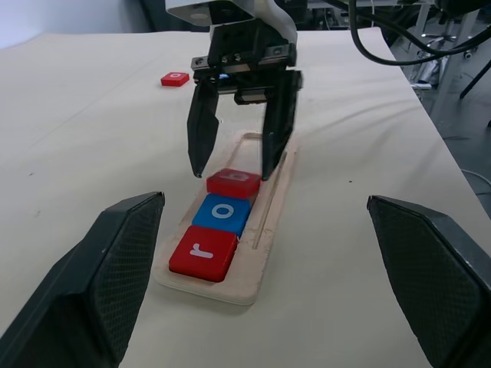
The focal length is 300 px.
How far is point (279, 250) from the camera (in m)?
0.174
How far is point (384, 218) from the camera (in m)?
0.091
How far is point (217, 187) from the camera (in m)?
0.193
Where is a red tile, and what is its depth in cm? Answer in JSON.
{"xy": [203, 253], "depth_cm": 15.8}
